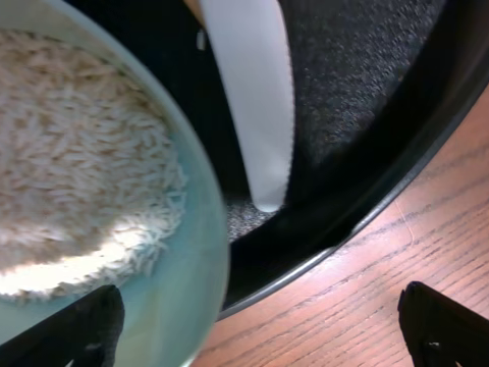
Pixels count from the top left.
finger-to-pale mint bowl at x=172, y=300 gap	3.3 cm
